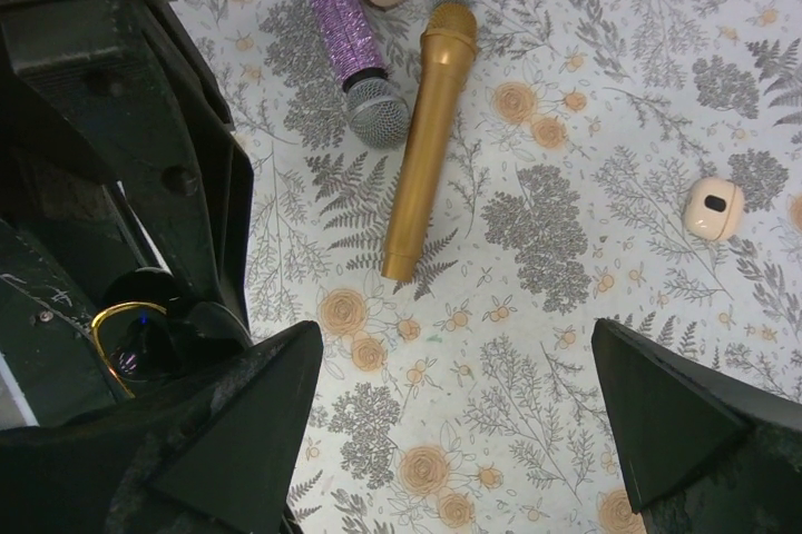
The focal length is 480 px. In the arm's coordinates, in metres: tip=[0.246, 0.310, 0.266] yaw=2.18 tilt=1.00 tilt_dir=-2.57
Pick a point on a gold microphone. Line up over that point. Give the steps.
Gold microphone: at (449, 38)
Going straight down, the gripper lands at: (444, 333)
Offset right in the picture: about 0.004 m
Offset up in the picture: about 0.236 m
Picture right, in the arm's axes = (cos(yaw), sin(yaw)) = (cos(2.18), sin(2.18)) = (-0.572, 0.820)
Picture up, in the arm's axes = (-sin(yaw), cos(yaw)) = (-0.820, -0.572)
Move = offset right * picture right + offset up * picture up = 0.004 * (-0.572, 0.820) + 0.236 * (-0.820, -0.572) = (-0.196, -0.132) m
Target = tip + move = (0.246, 0.310) + (-0.196, -0.132) = (0.050, 0.178) m
Length of the move = sqrt((-0.196)^2 + (-0.132)^2) = 0.236 m
Lined up before the move (within 0.02 m)? 0.236 >= 0.02, so no
